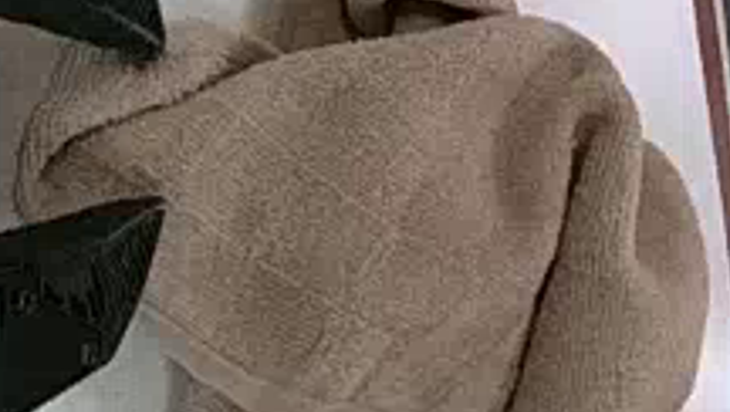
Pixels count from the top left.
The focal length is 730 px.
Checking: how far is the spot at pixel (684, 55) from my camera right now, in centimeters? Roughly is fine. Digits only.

52

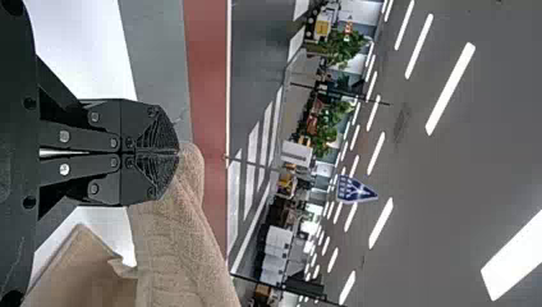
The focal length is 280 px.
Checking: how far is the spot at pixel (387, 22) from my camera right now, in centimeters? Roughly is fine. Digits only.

1040

